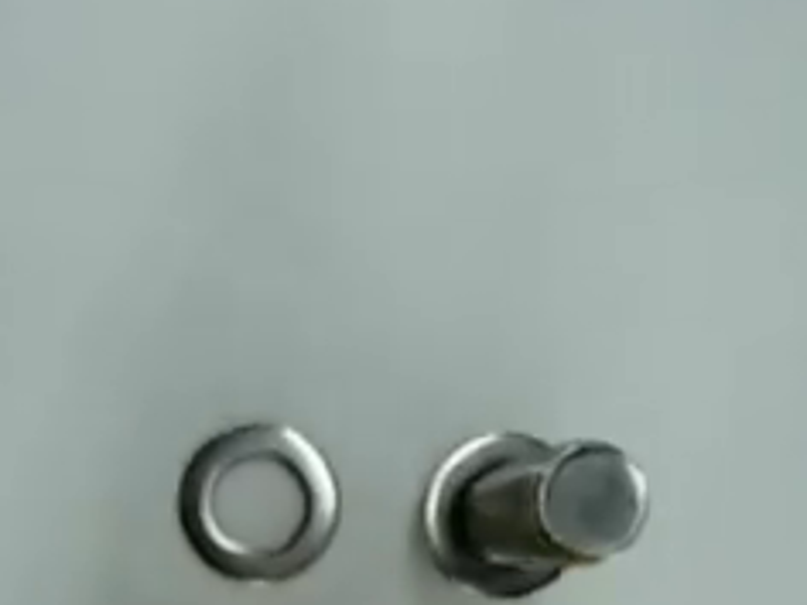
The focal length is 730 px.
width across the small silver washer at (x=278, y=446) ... 1.4 in
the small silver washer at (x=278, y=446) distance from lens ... 6.3 in
